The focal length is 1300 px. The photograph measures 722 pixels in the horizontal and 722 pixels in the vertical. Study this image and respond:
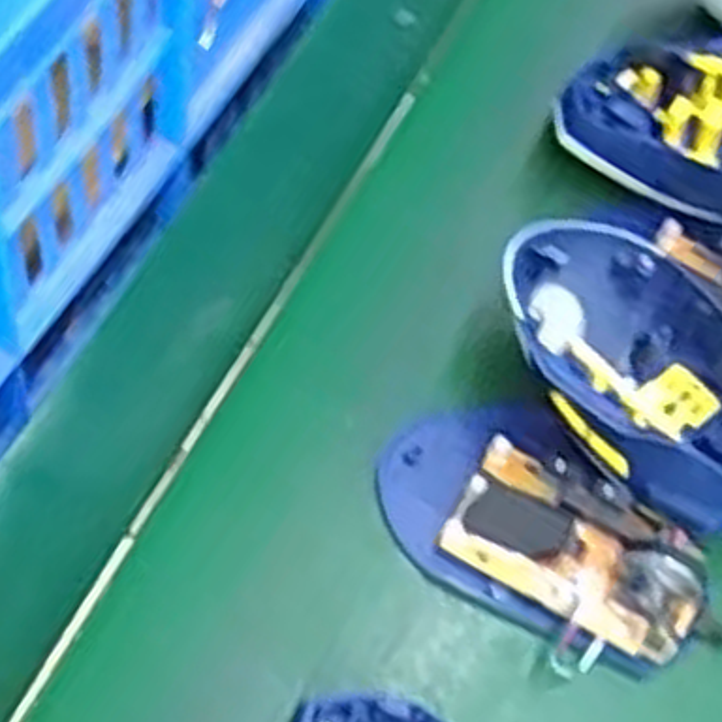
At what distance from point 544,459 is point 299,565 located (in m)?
0.09

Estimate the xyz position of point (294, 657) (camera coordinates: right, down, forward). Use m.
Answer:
(-0.021, 0.093, 0.405)

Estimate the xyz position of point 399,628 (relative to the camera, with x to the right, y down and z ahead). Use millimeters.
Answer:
(12, 85, 412)

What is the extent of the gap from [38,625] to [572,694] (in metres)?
0.17

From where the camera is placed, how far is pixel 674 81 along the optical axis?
0.52 meters

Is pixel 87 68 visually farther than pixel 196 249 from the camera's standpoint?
No

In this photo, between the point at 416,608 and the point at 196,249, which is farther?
the point at 196,249

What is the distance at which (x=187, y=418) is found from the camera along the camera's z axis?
0.43 m

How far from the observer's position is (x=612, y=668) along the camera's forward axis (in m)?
0.41

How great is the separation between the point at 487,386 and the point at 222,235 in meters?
0.11

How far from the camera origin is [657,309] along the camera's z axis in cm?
46.0

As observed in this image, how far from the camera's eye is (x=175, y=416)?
0.43 m

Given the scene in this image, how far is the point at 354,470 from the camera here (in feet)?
1.45

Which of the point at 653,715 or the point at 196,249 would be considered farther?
the point at 196,249

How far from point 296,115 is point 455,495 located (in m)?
0.18

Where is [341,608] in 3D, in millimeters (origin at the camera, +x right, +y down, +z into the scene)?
(-6, 79, 414)

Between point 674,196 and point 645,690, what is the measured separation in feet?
0.59

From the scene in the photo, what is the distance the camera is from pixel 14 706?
380 millimetres

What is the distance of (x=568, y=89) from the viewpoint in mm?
509

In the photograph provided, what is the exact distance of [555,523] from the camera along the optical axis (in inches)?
16.76
